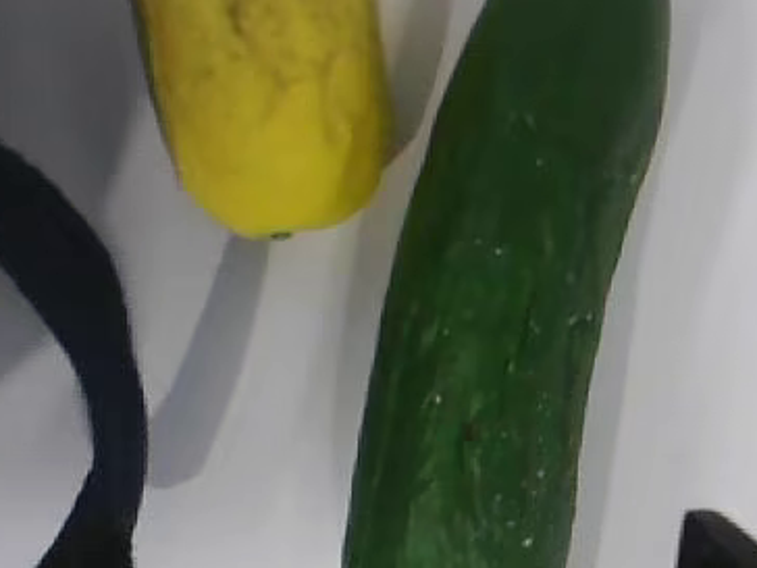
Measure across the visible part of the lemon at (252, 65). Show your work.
Real size: about 4.6 cm
Edge pixels: (151, 80), (379, 47)
Size in pixels = sqrt((379 - 151)^2 + (80 - 47)^2) = 230 px
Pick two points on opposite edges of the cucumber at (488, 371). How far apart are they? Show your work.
Real size: about 3.9 cm
Edge pixels: (376, 349), (586, 392)
Size in pixels = sqrt((586 - 376)^2 + (392 - 349)^2) = 214 px
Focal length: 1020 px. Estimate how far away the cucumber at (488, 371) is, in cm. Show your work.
Depth = focal length * real size / size in pixels = 1020 * 3.9 / 214 = 18.6 cm
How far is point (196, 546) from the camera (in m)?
0.251
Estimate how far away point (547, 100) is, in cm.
17.2
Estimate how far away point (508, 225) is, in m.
0.174
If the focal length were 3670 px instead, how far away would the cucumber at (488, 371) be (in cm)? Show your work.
Depth = focal length * real size / size in pixels = 3670 * 3.9 / 214 = 66.9 cm
